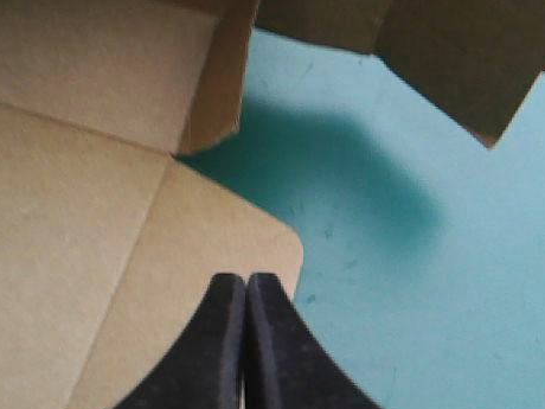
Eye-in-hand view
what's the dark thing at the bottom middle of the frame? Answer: black gripper fingers
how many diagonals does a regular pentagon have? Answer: A regular pentagon has five diagonals.
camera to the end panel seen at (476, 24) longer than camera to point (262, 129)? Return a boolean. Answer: False
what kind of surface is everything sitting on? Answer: It's a plain light blue-green surface.
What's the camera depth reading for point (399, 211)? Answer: 36.9 cm.
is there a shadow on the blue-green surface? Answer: Yes, there's a dark shadow on it.
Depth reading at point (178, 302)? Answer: 32.6 cm.
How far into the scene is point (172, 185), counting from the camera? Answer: 35.8 cm.
